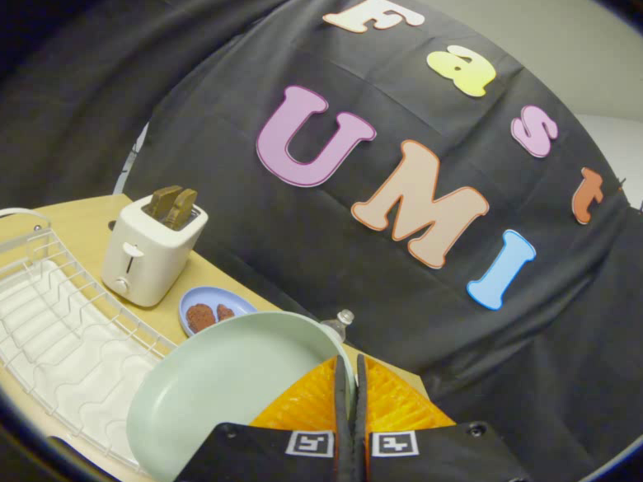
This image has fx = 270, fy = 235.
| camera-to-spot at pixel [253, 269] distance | 83.2 cm |
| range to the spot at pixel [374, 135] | 72.9 cm |
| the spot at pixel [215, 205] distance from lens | 80.2 cm |
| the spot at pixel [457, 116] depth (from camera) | 69.6 cm |
